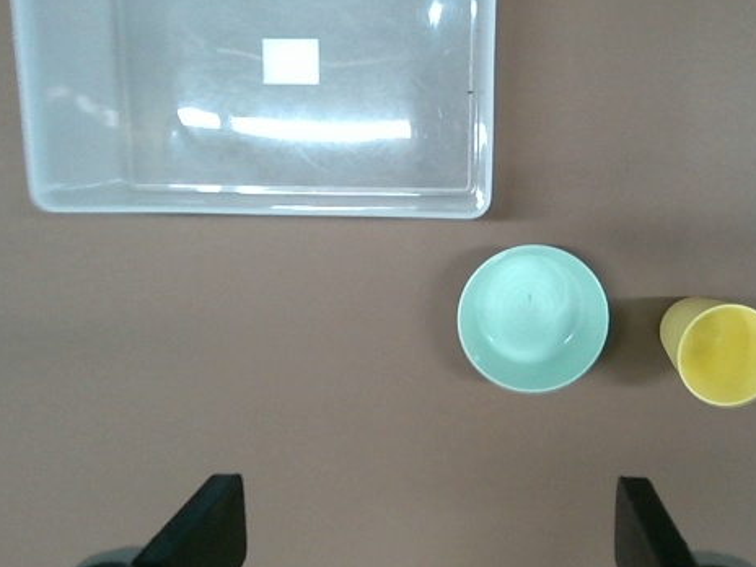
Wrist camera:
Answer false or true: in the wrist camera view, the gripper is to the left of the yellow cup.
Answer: true
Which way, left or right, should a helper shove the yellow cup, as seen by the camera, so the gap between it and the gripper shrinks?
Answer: left
